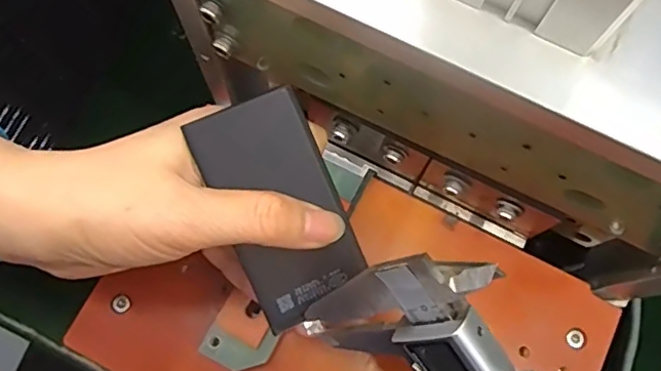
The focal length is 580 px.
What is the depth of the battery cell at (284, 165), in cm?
21.7
